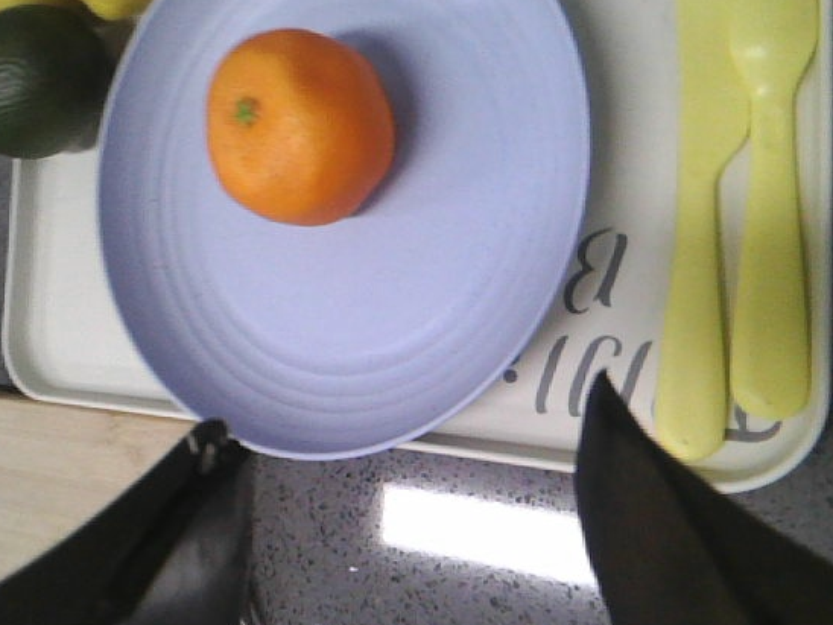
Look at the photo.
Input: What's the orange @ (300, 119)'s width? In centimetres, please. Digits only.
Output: 6.8
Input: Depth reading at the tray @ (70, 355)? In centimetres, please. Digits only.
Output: 38.3
